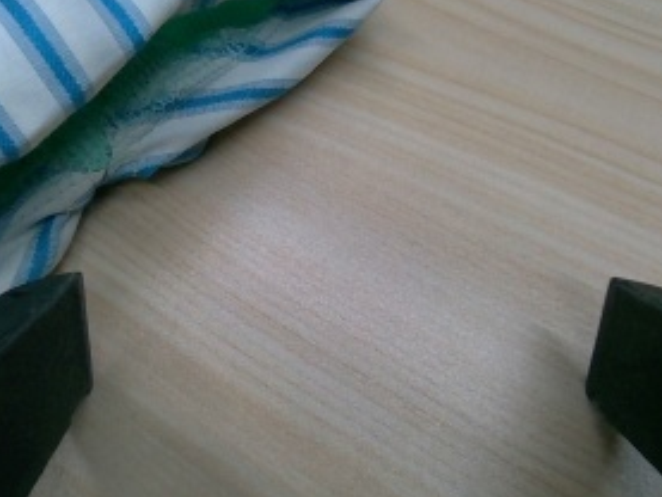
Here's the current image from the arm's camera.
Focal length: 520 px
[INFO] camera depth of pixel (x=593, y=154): 12.7 centimeters.
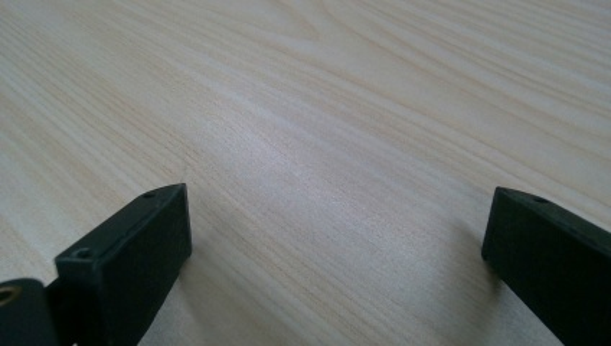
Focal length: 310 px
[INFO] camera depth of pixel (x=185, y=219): 8.1 centimeters.
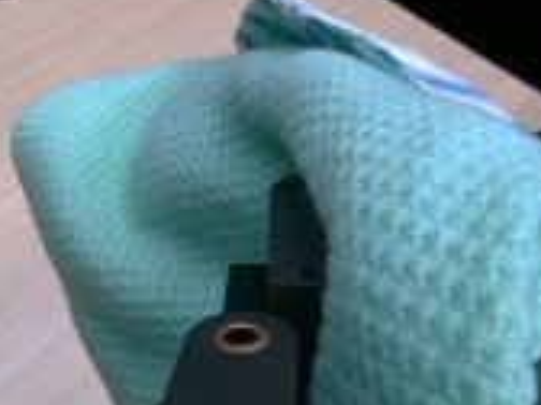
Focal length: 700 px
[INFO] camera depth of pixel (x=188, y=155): 11.8 centimeters.
